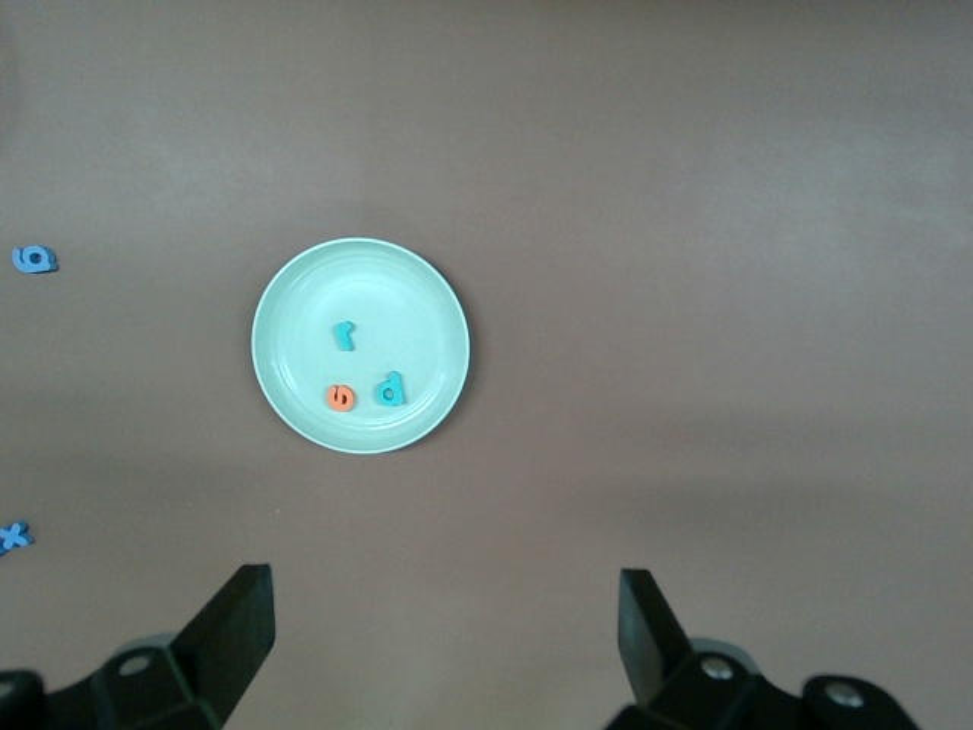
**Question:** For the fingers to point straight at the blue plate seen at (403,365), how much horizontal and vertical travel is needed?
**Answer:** 0.068m left and 0.015m up

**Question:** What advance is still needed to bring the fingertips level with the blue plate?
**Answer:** about 0.401m

